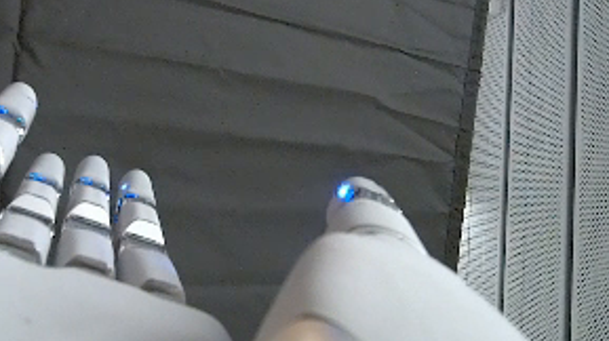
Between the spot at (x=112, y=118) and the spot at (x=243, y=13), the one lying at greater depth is the spot at (x=243, y=13).
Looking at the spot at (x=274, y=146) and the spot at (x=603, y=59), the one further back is the spot at (x=603, y=59).
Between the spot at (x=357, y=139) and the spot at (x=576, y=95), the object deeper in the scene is the spot at (x=576, y=95).
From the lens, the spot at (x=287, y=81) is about 72.1 centimetres away.
